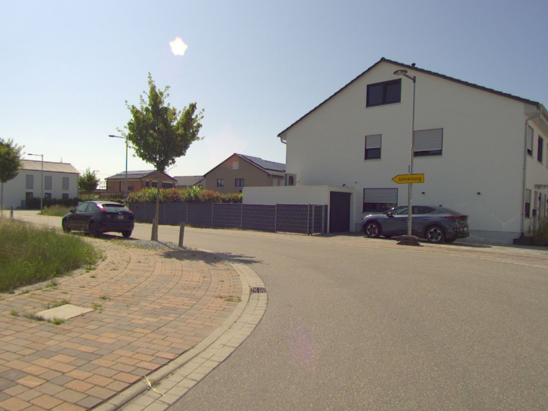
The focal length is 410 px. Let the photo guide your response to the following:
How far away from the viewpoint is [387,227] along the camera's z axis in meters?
19.3

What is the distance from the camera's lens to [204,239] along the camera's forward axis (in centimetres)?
1751

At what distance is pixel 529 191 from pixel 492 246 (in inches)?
197

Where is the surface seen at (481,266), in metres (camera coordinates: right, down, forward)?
(5.39, 1.53, 11.44)

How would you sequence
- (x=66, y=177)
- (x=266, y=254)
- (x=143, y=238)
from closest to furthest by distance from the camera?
(x=266, y=254), (x=143, y=238), (x=66, y=177)

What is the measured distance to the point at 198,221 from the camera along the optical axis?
2577cm

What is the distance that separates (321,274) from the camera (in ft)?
31.4

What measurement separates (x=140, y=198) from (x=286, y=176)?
11.9m

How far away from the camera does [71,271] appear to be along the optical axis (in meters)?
7.94

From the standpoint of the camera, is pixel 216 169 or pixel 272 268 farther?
pixel 216 169

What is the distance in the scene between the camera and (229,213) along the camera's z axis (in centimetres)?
2415

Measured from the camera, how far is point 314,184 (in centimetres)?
2235

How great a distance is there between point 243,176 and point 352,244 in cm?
5098

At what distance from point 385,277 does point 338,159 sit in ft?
53.1

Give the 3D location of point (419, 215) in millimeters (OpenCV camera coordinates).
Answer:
(6137, 423, 18401)

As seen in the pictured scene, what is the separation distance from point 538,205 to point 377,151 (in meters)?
8.59

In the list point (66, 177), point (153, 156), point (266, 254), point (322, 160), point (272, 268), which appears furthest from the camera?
point (66, 177)

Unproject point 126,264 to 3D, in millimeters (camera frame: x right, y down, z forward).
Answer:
(-3479, 1329, 9433)

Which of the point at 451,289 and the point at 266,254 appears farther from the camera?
the point at 266,254

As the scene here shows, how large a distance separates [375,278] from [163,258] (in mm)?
5360

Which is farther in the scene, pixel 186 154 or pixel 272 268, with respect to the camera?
pixel 186 154

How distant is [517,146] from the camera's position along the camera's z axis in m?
19.6

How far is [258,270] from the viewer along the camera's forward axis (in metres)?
9.94
